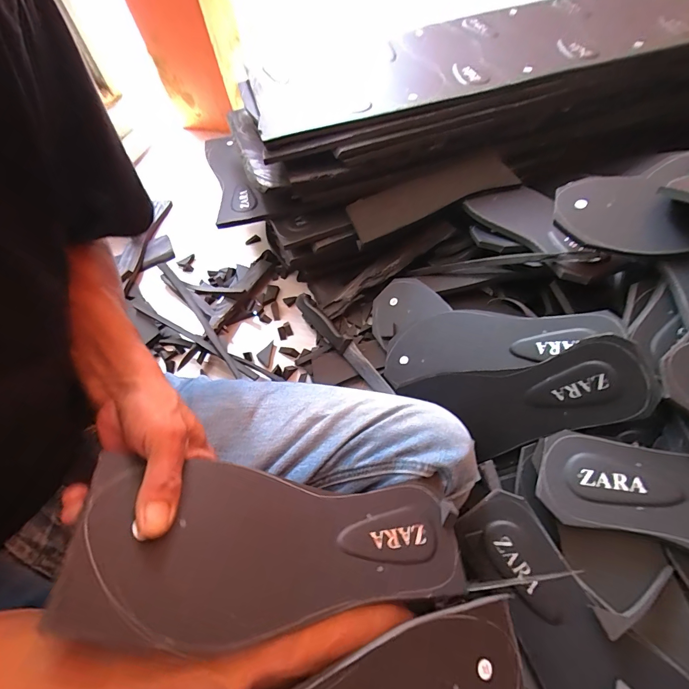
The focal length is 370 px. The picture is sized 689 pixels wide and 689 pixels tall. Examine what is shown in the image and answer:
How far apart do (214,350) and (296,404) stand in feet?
0.686

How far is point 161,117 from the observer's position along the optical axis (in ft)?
3.091

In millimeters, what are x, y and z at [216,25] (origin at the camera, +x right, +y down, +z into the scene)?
(-273, -681, 788)

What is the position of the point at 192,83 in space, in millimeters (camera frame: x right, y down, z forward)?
(-353, -606, 857)

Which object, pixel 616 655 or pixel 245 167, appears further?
pixel 245 167

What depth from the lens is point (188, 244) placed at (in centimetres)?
116.0

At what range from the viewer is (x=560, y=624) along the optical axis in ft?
0.984

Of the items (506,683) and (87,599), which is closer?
(87,599)

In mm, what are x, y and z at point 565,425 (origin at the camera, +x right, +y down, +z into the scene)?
(210, 77, 350)

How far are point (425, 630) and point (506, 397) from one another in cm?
22.2

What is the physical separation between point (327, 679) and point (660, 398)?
32.1 cm

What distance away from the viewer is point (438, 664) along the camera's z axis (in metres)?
0.243

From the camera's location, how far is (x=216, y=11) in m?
0.776

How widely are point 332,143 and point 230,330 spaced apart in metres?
0.304

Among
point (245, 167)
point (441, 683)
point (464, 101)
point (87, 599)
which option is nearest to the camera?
point (87, 599)

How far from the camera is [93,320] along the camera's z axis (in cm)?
29.1

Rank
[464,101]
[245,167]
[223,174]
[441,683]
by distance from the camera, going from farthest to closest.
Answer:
[223,174]
[245,167]
[464,101]
[441,683]

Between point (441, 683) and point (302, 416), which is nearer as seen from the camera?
point (441, 683)

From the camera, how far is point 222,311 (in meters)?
0.574

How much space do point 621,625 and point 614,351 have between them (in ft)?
0.693

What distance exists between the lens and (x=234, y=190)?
1.919 ft

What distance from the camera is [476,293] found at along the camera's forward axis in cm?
49.4

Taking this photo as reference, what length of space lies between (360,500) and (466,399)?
7.19 inches
